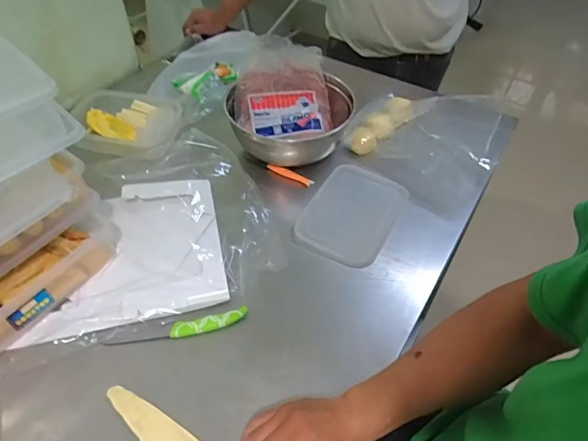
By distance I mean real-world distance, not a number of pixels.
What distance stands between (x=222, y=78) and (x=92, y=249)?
1.718 ft

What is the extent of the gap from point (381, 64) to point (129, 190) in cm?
88.0

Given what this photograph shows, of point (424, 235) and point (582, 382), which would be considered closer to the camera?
point (582, 382)

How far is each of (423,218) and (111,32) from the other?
821 mm

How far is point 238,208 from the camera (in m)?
0.69

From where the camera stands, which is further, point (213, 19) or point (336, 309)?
point (213, 19)

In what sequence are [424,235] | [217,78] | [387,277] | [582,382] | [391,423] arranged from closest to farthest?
[582,382], [391,423], [387,277], [424,235], [217,78]

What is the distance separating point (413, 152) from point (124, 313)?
56.9cm

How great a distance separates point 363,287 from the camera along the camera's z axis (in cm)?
62.8

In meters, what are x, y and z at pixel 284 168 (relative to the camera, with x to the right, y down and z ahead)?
(-0.017, -0.094, 0.774)

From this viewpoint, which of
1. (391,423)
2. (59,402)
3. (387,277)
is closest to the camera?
(391,423)

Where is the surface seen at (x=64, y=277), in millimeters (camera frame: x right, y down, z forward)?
(-321, 80, 604)

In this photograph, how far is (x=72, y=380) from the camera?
536 millimetres

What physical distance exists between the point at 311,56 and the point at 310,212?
1.029ft

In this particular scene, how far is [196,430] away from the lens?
0.50 meters

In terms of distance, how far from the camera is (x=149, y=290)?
1.997 ft

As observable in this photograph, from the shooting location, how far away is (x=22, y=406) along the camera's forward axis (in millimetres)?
510

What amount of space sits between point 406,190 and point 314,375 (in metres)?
0.37

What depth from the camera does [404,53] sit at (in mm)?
1225

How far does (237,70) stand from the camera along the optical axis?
3.373 ft

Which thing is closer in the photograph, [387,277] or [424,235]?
[387,277]

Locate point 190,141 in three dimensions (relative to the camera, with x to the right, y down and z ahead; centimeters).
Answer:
(-17.6, -13.3, 73.3)

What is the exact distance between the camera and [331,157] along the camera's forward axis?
2.647 ft
